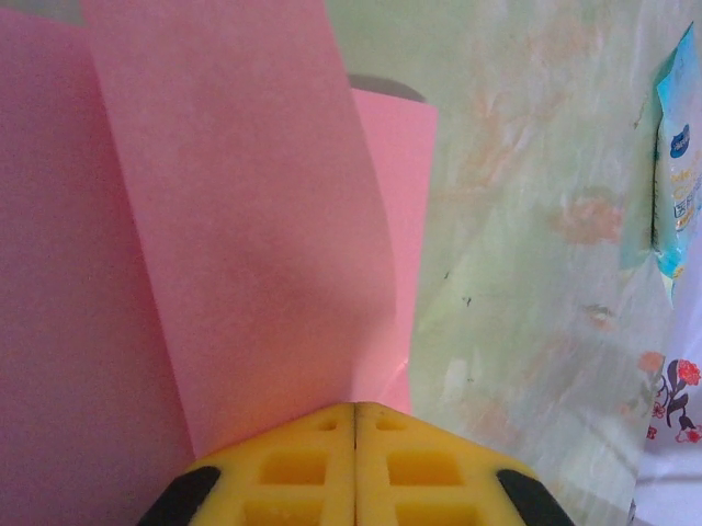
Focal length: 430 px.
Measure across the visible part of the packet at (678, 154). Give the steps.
Real span ≈ 17.8 cm
Endpoints: (674, 289), (683, 35)
Apparent span = √((683 - 674)² + (289 - 35)²) = 254 px
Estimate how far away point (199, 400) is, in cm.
6.7
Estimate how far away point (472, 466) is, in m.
0.064
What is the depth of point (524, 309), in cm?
16.1
